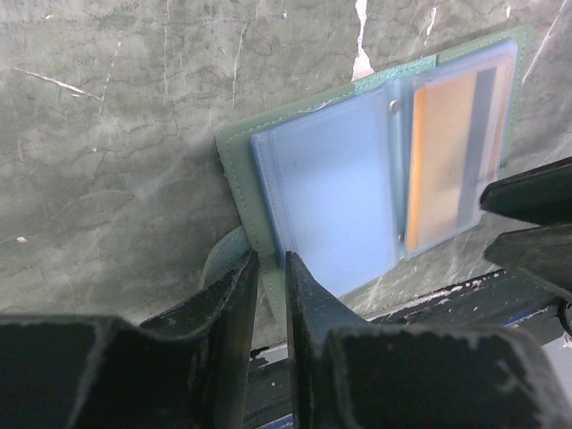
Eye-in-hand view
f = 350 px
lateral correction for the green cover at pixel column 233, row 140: left
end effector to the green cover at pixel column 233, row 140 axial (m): 0.023
